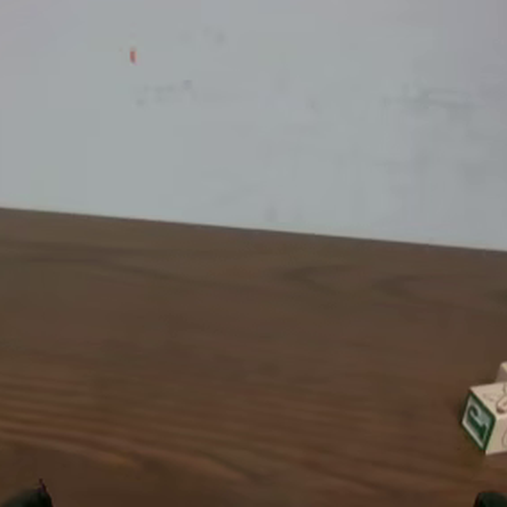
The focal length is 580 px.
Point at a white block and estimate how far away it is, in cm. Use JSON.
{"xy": [500, 411], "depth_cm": 33.0}
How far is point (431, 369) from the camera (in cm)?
41.4
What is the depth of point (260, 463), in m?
0.328
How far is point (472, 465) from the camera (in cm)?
33.4
